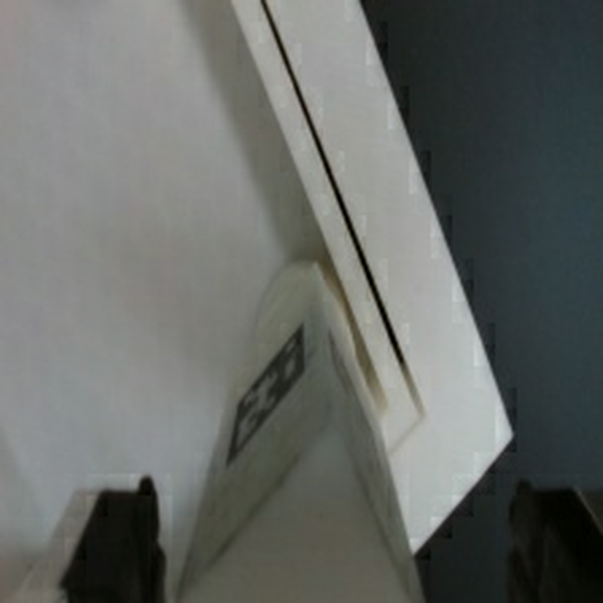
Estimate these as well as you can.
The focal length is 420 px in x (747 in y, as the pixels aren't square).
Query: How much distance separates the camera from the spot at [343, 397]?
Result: 7.7 cm
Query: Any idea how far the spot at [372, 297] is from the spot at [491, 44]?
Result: 6.6 cm
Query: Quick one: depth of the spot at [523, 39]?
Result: 14.3 cm
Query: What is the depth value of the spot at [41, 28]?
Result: 14.0 cm
